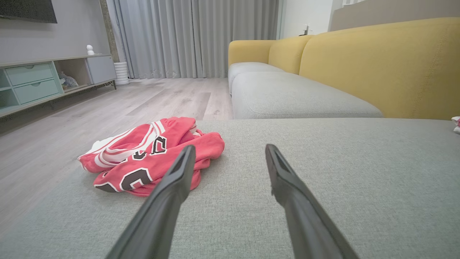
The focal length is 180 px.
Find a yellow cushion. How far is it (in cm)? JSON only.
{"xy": [390, 63], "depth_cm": 69.1}
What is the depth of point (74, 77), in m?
2.115
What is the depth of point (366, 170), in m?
0.260
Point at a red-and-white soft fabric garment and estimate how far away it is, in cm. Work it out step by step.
Pixel: (131, 157)
Opposite edges: (84, 168), (224, 146)
Apparent size = sqrt((224 - 84)**2 + (168 - 146)**2) = 142 px
Actual size ~ 21.1 cm
Distance = focal length * actual size / apparent size = 180 * 21.1 / 142 = 26.7 cm
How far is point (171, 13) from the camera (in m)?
3.140
